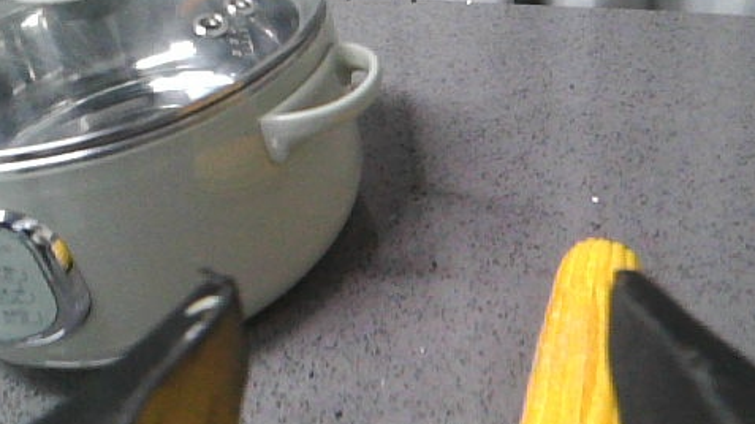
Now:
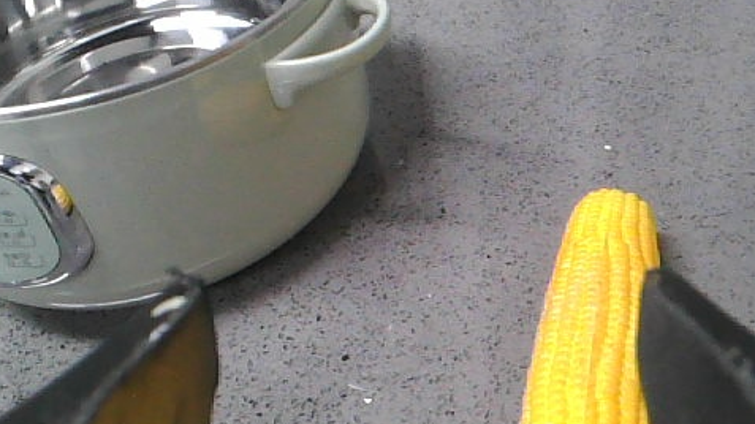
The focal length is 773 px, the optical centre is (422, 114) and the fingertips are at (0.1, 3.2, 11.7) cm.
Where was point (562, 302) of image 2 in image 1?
[552, 352]
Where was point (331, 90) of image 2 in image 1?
[324, 146]
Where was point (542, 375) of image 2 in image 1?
out of view
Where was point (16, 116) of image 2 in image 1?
[17, 172]
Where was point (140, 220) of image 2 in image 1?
[136, 275]
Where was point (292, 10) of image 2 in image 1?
[282, 60]
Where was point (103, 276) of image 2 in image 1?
[99, 332]
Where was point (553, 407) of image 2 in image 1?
out of view
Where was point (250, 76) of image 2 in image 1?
[246, 130]
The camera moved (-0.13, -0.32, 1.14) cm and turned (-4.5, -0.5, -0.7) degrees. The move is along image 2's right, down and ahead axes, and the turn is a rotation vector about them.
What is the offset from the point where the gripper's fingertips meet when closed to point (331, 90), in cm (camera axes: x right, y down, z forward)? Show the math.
Same point in image 1: (324, 146)
Lens distortion: small
With the camera's turn undone = (324, 146) rotated by (4.5, 0.5, 0.7) degrees = (331, 84)
Parallax in y = 84 - 90 = -6 px, too small to triangulate
Estimated depth ≈ 37.0 cm
Right of the camera = (x - centre x) × depth / focal length = (331 - 422) × 37.0 / 773 = -4.4 cm
Down from the camera = (y - centre y) × depth / focal length = (90 - 114) × 37.0 / 773 = -1.1 cm
Offset = (right, down, depth) - fingertips = (-4.4, -1.1, 37.0) - (0.1, 3.2, 11.7) = (-4.5, -4.3, 25.3) cm
Would the fingertips close on that exact spot? no
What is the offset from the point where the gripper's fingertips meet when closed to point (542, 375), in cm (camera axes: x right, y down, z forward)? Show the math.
Same point in image 1: out of view, so can't triangulate
Estimated depth ≈ 29.0 cm
Right of the camera = (x - centre x) × depth / focal length = (542 - 422) × 29.0 / 773 = 4.5 cm
Down from the camera = (y - centre y) × depth / focal length = (375 - 114) × 29.0 / 773 = 9.8 cm
Offset = (right, down, depth) - fingertips = (4.5, 9.8, 29.0) - (0.1, 3.2, 11.7) = (4.4, 6.6, 17.3) cm
Would the fingertips close on that exact spot? no
